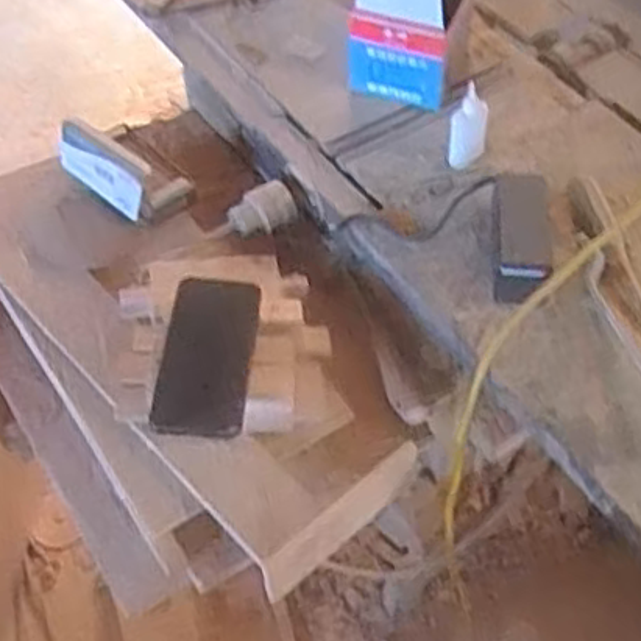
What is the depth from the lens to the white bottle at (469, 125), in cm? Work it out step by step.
Opposite edges: (472, 80), (464, 169)
Real size parallel to the image plane ≈ 9.1 cm
Size in pixels = sqrt((472 - 464)^2 + (169 - 80)^2) = 89 px
Focal length ≈ 910 px
Distance from the camera = focal length * real size / size in pixels = 910 * 9.1 / 89 = 93.0 cm
